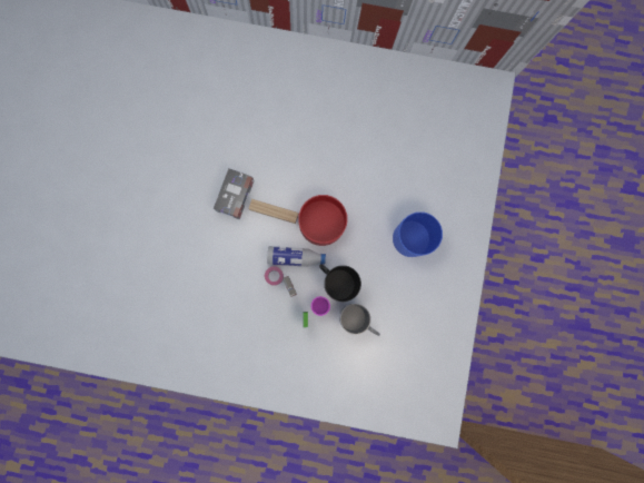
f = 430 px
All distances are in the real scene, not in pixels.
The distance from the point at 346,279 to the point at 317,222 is 7.3 in.
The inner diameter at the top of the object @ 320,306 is 1.8 in.
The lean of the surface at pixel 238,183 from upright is 90 deg.
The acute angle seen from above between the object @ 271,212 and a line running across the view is 16 deg.
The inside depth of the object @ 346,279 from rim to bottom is 4.5 in.
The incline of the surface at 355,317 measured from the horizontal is 0 deg.
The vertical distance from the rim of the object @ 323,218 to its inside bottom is 2.4 in.
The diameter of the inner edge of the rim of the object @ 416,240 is 4.4 in.
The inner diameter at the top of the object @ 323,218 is 5.0 in.
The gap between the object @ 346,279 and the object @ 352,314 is 0.5 in.
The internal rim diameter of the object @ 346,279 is 3.7 in.
